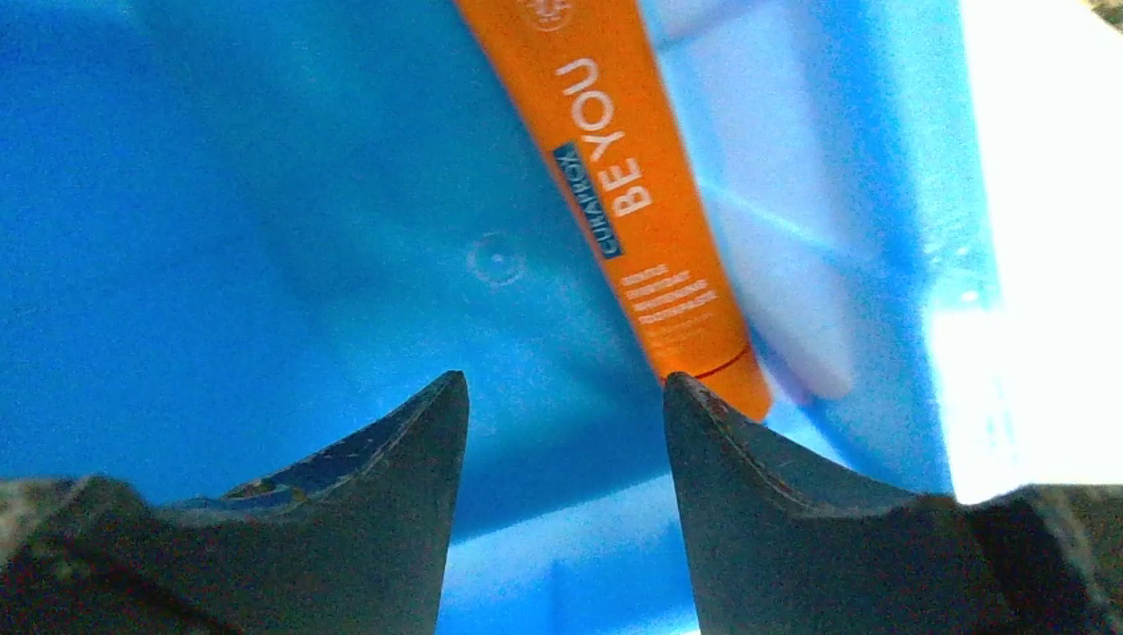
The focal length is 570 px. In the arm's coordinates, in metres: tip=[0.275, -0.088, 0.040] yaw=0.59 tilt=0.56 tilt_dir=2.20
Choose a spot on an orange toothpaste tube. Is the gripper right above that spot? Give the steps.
Orange toothpaste tube: pixel (567, 46)
Going straight down, the gripper lands at: (567, 339)
Error right in the picture ~ 0.001 m
Error up in the picture ~ 0.082 m
Picture right, in the arm's axes = (cos(yaw), sin(yaw)) = (cos(0.59), sin(0.59)) = (0.831, 0.556)
Picture up, in the arm's axes = (-sin(yaw), cos(yaw)) = (-0.556, 0.831)
Move = error right * picture right + error up * picture up = 0.001 * (0.831, 0.556) + 0.082 * (-0.556, 0.831) = (-0.045, 0.069) m
Target = tip + move = (0.275, -0.088) + (-0.045, 0.069) = (0.230, -0.019) m
Length of the move = sqrt((-0.045)**2 + 0.069**2) = 0.082 m
Lined up (within 0.02 m)? 0.082 >= 0.02, so no
